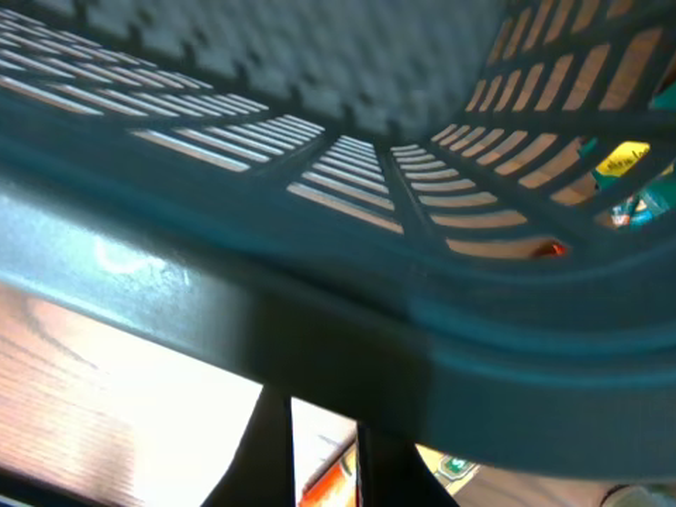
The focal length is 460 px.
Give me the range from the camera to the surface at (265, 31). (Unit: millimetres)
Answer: 281 millimetres
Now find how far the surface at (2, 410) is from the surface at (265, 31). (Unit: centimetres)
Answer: 38 centimetres
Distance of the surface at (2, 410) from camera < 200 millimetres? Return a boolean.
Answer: false
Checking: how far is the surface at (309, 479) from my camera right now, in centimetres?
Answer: 39 centimetres
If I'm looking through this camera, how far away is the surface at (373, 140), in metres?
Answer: 0.29 metres
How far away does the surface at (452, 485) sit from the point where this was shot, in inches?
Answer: 15 inches
